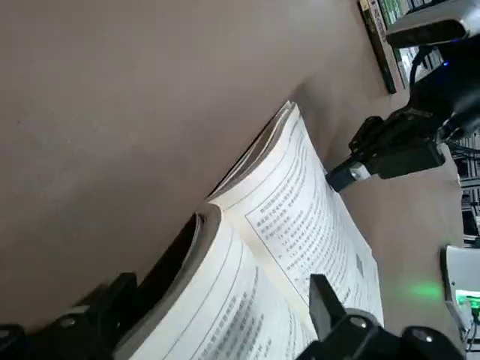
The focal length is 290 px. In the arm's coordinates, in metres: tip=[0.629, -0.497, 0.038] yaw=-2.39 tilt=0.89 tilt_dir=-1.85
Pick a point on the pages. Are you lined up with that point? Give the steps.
Pages: at (248, 301)
Going straight down, the gripper lands at: (225, 278)
Gap right in the picture ≈ 0.020 m
Gap up in the picture ≈ -0.013 m
Picture right, in the arm's axes = (cos(yaw), sin(yaw)) = (cos(-2.39), sin(-2.39)) = (-0.731, -0.683)
Picture up, in the arm's axes = (-sin(yaw), cos(yaw)) = (0.683, -0.731)
Move = gap right × picture right + gap up × picture up = 0.020 × (-0.731, -0.683) + (-0.013) × (0.683, -0.731) = (-0.023, -0.004) m
Goal = tip + move = (0.629, -0.497) + (-0.023, -0.004) = (0.606, -0.501) m
Length of the move = √((-0.023)² + (-0.004)²) = 0.023 m
Lined up (within 0.02 m)? 0.023 ≥ 0.02, so no
